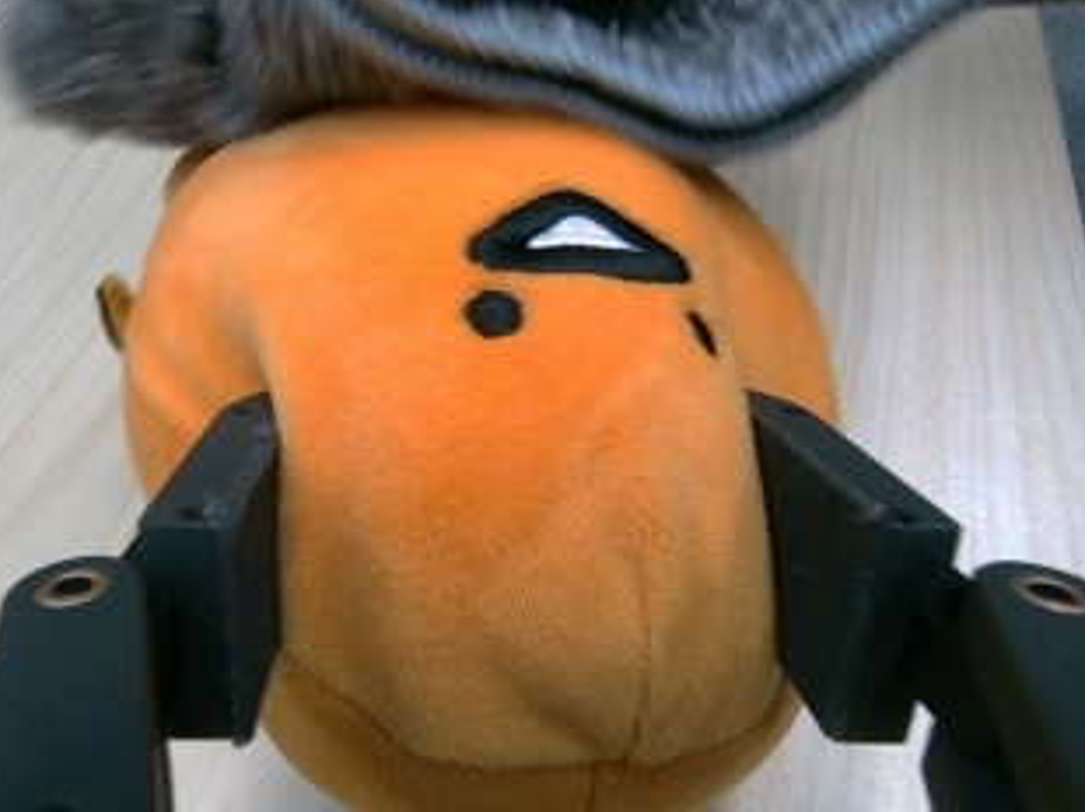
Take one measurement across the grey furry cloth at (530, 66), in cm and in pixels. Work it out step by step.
Real size ≈ 14.5 cm
Edges: (8, 66), (883, 66)
Size in pixels = 883 - 8 = 875 px
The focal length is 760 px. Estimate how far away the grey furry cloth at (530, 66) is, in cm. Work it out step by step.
Distance = focal length * real size / size in pixels = 760 * 14.5 / 875 = 12.6 cm
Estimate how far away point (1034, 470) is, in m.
0.157
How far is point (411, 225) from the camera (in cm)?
10.8
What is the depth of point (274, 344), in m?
0.086
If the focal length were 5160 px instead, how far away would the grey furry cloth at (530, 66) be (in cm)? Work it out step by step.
Distance = focal length * real size / size in pixels = 5160 * 14.5 / 875 = 85.5 cm
